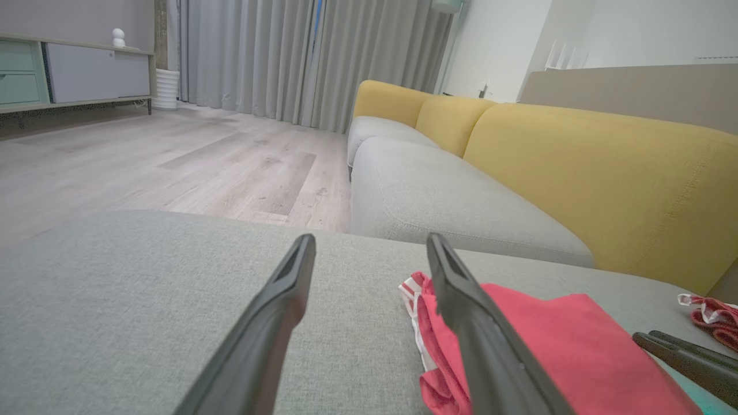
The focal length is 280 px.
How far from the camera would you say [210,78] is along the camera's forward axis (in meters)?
3.19

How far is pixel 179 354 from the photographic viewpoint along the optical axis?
186 mm

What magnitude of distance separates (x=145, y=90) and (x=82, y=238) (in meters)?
2.66

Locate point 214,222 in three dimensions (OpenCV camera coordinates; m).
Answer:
(-0.206, 0.003, 0.376)

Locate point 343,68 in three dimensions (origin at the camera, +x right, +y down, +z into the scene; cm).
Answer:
(-28.3, -175.7, 326.0)

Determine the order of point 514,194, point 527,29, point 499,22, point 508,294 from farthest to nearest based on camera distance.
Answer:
point 499,22 → point 527,29 → point 514,194 → point 508,294

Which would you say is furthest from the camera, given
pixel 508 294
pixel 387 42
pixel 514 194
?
pixel 387 42

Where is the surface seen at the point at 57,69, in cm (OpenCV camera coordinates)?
(-171.2, -82.9, 143.7)

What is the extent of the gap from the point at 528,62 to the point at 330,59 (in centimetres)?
228.0

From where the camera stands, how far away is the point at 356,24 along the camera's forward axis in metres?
3.08

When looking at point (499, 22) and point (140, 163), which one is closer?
point (140, 163)

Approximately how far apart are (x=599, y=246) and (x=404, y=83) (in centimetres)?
316.1

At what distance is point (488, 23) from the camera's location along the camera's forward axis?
88.30 inches

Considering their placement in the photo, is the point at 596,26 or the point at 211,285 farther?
the point at 596,26

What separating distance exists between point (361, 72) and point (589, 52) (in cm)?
234.0

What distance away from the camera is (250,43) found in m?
3.09

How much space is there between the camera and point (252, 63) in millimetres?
3169

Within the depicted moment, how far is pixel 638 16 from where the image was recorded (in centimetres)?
124.5

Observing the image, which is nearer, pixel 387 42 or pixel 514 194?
pixel 514 194

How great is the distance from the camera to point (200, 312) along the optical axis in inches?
8.70

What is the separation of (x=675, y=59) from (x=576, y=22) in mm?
668

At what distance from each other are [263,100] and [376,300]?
3635 mm

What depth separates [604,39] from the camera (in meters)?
1.43
